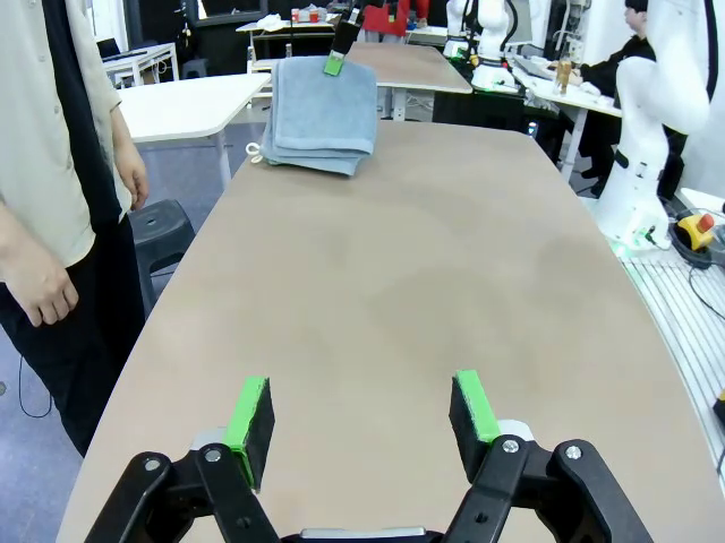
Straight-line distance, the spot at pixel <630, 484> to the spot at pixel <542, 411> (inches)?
4.4
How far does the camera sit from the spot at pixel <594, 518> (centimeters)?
7.3
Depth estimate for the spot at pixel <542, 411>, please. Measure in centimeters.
33.7
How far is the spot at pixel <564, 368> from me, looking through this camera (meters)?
0.374
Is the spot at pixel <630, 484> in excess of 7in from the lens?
Yes
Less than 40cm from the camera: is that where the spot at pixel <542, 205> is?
No
